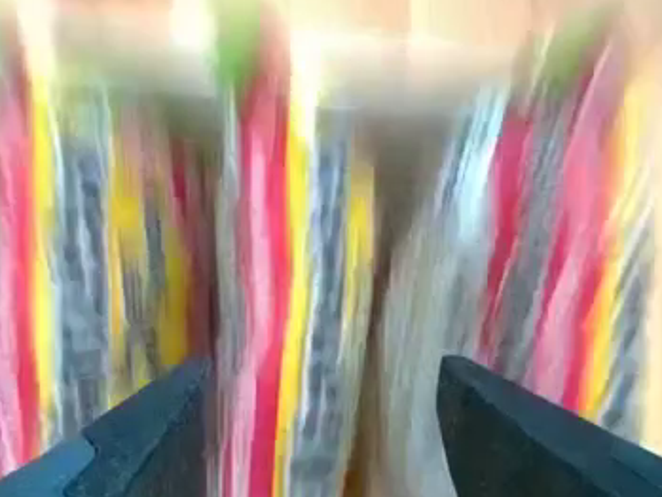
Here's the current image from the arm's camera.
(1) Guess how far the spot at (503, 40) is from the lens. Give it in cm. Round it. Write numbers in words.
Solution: twenty-four centimetres
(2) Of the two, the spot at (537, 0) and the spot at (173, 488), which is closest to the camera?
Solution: the spot at (173, 488)
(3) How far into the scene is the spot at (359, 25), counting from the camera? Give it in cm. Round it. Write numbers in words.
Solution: twenty-four centimetres
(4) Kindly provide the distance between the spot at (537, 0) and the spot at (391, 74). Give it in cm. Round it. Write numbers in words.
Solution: six centimetres
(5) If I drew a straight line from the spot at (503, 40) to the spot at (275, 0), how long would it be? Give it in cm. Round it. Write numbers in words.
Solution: nine centimetres
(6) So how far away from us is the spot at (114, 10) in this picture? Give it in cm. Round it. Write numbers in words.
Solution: twenty-four centimetres
